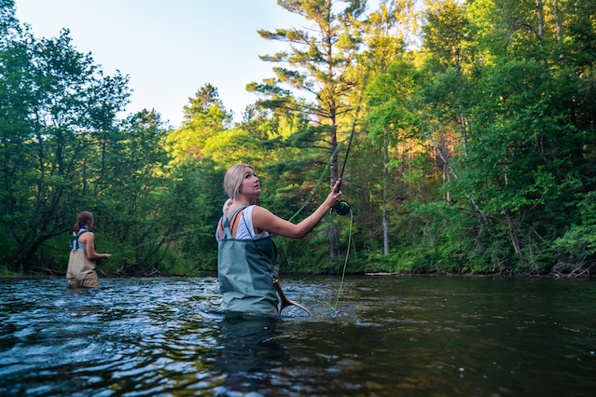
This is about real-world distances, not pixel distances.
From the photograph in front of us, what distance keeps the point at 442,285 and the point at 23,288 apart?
34.9 ft

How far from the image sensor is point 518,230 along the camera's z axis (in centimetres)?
1732

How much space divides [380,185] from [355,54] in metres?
8.66

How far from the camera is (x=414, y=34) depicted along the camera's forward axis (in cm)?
2715

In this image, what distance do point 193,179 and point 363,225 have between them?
12110 mm

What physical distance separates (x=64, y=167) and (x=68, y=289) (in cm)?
1126

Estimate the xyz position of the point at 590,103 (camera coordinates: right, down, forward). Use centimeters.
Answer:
(1223, -395, 1687)

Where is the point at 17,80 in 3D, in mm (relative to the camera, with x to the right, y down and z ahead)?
(-10889, -4582, 16126)

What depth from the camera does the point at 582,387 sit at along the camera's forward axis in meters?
2.34

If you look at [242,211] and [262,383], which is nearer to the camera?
[262,383]

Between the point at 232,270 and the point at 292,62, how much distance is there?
2374cm

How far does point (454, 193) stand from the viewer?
1902cm

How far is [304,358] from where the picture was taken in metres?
3.01

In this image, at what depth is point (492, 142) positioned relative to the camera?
16.2 metres

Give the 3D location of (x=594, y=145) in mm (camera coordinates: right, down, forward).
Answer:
(13886, -2469, 18914)

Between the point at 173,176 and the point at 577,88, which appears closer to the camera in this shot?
the point at 577,88

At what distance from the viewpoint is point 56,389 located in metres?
2.33

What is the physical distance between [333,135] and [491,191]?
38.9 feet

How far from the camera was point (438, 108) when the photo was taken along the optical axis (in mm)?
19242

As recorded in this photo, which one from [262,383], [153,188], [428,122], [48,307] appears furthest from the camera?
[153,188]

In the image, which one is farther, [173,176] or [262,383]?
[173,176]

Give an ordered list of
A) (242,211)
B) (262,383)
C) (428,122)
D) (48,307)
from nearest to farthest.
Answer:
1. (262,383)
2. (242,211)
3. (48,307)
4. (428,122)

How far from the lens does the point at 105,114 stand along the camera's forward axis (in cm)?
1881
